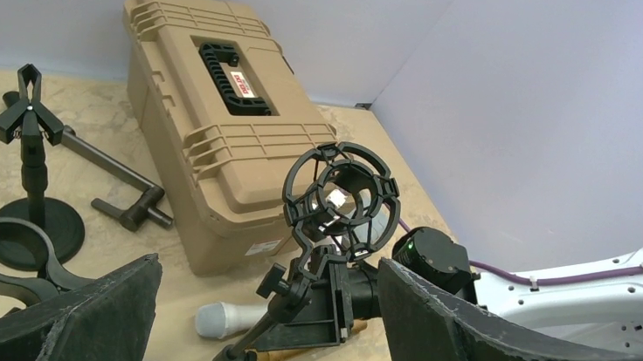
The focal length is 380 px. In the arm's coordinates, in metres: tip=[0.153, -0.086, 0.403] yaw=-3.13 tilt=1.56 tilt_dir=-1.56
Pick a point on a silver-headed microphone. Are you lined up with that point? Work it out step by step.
Silver-headed microphone: pixel (225, 318)
Going straight down, the gripper lands: below the picture
Offset right in the picture ≈ 0.075 m
Offset up in the picture ≈ 0.132 m
Picture right, in the arm's axes = (cos(yaw), sin(yaw)) = (cos(-3.13), sin(-3.13)) = (-1.000, -0.012)
Picture up, in the arm's axes = (-sin(yaw), cos(yaw)) = (0.012, -1.000)
Move = offset right × picture right + offset up × picture up = 0.075 × (-1.000, -0.012) + 0.132 × (0.012, -1.000) = (-0.073, -0.133) m
Target = tip + move = (0.153, -0.086) + (-0.073, -0.133) = (0.080, -0.219) m
Distance to move = √((-0.073)² + (-0.133)²) = 0.152 m
Lined up (within 0.02 m)? 0.152 ≥ 0.02, so no
